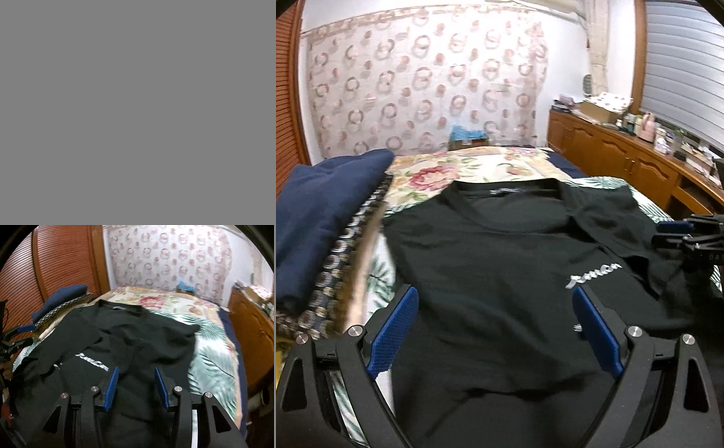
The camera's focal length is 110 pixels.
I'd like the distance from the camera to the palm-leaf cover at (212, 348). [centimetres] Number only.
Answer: 23.0
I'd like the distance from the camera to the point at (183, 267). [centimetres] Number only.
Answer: 136.3
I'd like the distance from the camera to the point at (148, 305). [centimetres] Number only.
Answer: 101.1
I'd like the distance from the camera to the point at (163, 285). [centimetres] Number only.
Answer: 174.9
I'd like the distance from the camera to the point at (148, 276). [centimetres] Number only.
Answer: 173.1
